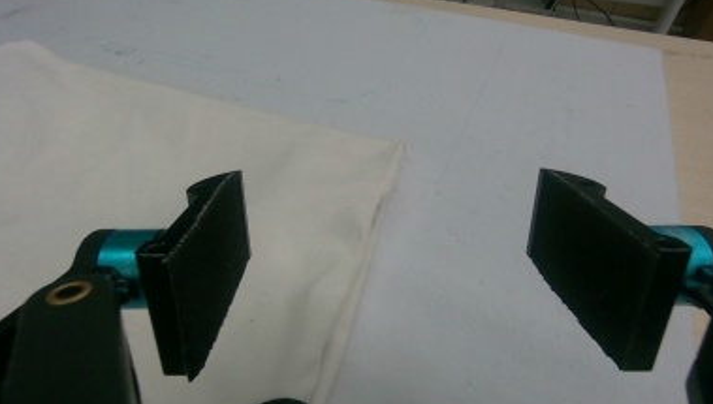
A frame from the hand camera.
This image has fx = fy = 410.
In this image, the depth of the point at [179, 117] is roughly 27.8 cm.
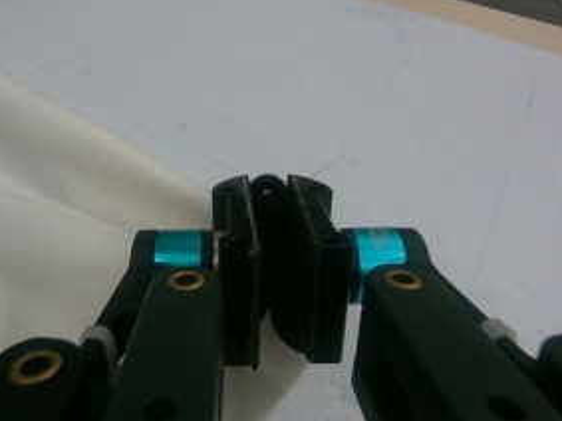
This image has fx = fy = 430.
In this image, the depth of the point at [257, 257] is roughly 8.2 cm.
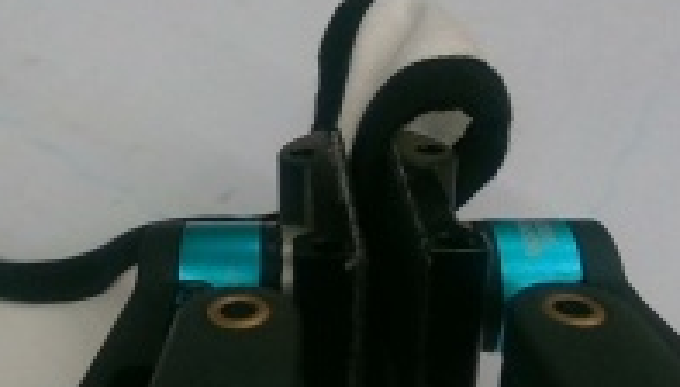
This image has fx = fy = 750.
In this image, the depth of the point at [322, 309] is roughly 8.3 cm.
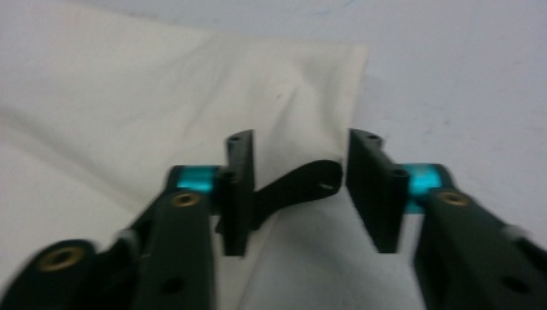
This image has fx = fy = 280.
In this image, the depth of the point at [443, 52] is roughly 15.3 cm.
